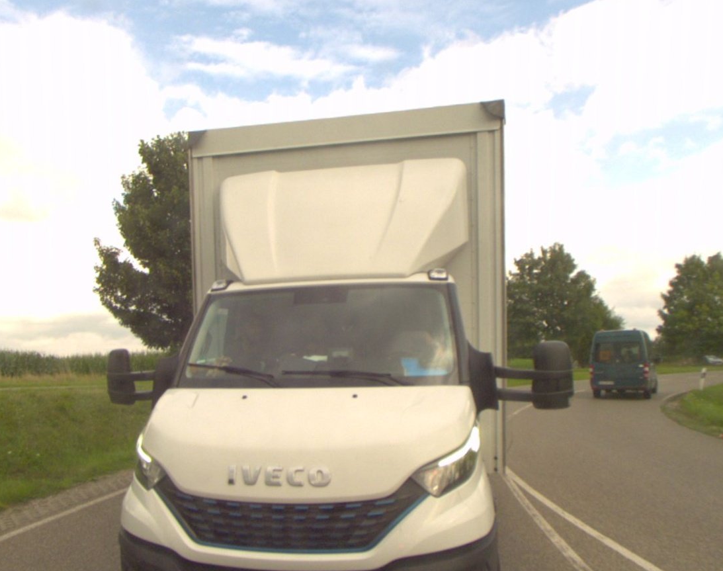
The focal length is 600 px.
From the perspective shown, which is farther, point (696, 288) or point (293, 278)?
point (696, 288)

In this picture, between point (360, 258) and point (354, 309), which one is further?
point (360, 258)

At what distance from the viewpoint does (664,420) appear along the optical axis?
16918mm

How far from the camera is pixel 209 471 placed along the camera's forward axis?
2.72 metres

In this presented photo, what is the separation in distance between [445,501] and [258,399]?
1092 millimetres

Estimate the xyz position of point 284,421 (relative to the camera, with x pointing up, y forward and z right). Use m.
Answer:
(-0.65, 2.79, -0.38)

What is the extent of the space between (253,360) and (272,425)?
1212 millimetres

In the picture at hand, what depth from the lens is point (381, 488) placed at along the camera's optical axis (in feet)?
8.56

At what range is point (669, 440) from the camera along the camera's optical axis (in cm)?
1306

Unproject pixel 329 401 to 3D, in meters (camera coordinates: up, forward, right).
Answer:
(-0.65, 3.37, -0.21)

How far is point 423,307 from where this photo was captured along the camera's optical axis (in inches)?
155

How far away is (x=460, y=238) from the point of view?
468cm

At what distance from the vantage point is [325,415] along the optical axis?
292 centimetres

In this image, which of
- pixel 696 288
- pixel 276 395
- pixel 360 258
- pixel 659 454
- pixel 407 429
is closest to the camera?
pixel 407 429

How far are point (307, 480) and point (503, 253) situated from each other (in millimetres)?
2778

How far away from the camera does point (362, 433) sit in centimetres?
302

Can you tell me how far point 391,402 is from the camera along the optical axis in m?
3.06

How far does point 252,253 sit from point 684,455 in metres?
10.0

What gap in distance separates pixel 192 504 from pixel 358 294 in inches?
73.1

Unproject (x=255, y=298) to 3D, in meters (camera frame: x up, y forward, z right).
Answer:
(-0.09, 4.11, -0.76)

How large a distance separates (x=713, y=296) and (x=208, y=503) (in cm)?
6687

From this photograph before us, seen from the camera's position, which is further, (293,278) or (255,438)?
(293,278)

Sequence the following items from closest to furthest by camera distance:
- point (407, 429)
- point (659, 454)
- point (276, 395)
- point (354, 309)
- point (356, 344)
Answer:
1. point (407, 429)
2. point (276, 395)
3. point (354, 309)
4. point (356, 344)
5. point (659, 454)
